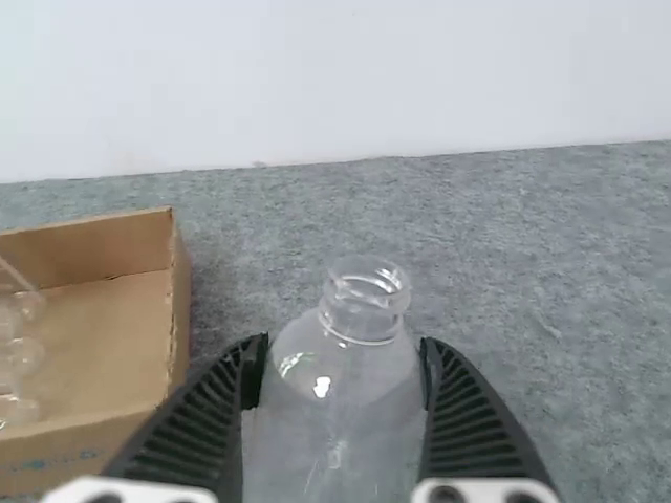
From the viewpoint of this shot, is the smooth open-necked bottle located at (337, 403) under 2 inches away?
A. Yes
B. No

B

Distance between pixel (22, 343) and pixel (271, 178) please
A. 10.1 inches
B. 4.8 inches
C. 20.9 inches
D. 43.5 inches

A

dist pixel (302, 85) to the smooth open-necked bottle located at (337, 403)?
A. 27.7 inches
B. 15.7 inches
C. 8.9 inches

B

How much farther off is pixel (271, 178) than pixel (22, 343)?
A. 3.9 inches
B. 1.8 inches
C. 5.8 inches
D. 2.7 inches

C

